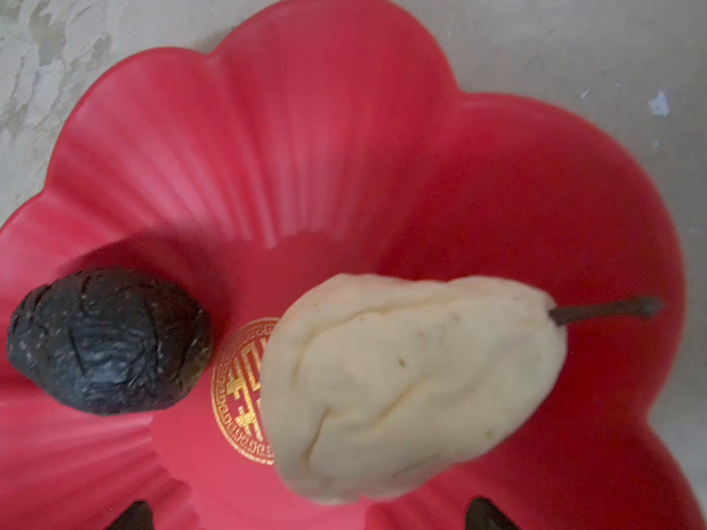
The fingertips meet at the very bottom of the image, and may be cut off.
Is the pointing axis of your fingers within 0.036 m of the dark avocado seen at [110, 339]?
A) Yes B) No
B) No
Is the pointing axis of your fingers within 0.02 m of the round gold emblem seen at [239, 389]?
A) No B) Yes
A) No
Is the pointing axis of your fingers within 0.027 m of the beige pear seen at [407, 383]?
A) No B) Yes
A) No
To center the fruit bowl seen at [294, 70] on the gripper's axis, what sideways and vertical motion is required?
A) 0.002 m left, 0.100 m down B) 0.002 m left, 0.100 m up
B) 0.002 m left, 0.100 m up
